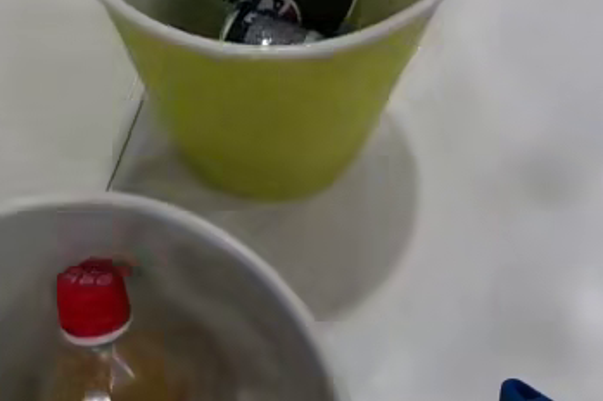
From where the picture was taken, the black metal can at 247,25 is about 0.41 m away.
